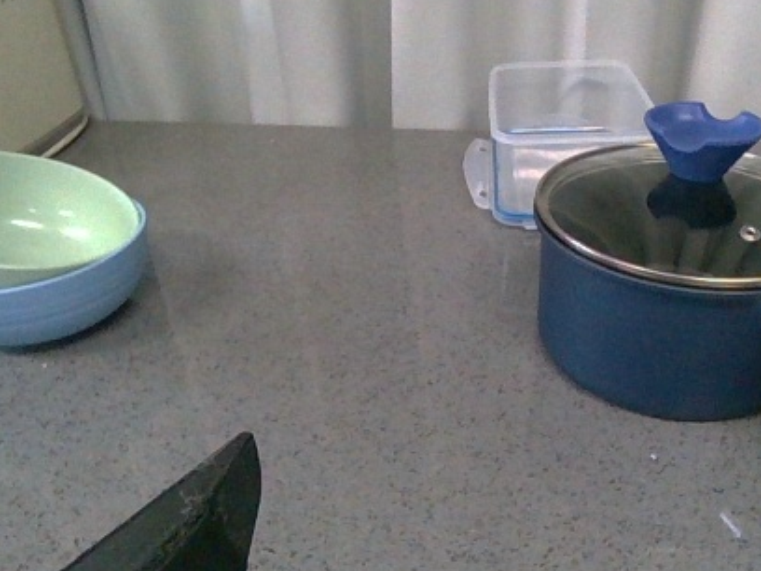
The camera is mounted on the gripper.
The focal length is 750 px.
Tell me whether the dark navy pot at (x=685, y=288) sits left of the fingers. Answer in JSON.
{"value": false}
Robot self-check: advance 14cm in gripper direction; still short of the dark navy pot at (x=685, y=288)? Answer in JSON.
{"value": true}
